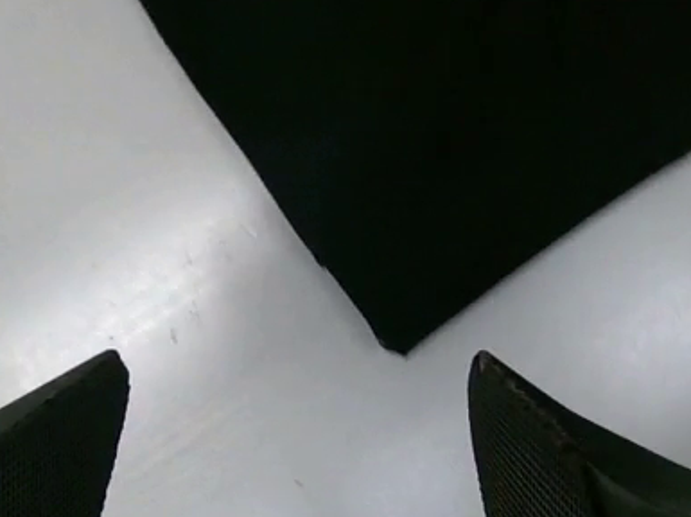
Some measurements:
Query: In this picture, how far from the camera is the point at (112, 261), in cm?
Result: The depth is 36.1 cm.
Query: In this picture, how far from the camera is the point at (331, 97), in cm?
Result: The depth is 36.5 cm.
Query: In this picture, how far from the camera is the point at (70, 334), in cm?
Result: The depth is 36.0 cm.
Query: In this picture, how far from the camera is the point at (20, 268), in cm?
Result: The depth is 35.7 cm.
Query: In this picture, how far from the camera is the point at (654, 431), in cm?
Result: The depth is 38.9 cm.
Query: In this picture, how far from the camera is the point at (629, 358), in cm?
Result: The depth is 38.6 cm.
